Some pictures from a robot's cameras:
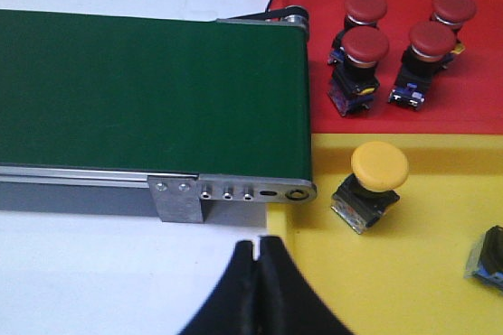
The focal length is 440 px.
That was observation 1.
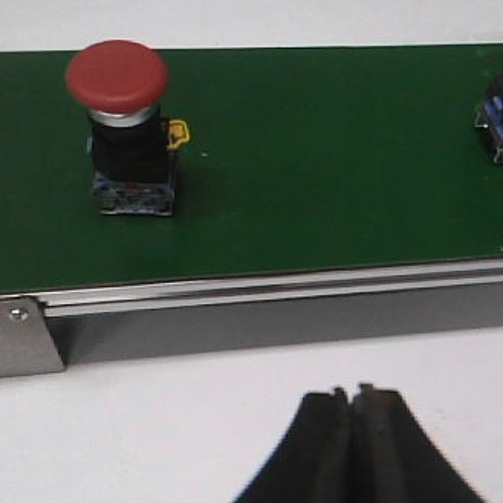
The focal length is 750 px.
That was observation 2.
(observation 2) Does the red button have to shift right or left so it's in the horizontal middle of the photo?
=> Right.
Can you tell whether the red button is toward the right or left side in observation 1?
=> Right.
